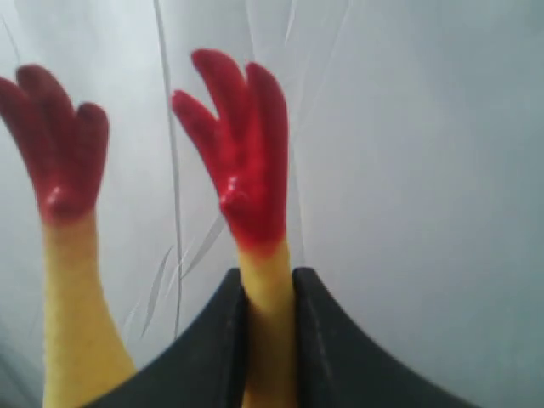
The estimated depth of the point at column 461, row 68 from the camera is 38.1cm.
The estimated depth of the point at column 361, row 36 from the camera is 39.0cm.
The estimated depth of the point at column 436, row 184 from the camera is 41.0cm.
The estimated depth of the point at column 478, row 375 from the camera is 44.9cm.
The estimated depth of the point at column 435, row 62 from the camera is 38.4cm.
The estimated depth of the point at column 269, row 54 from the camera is 40.9cm.
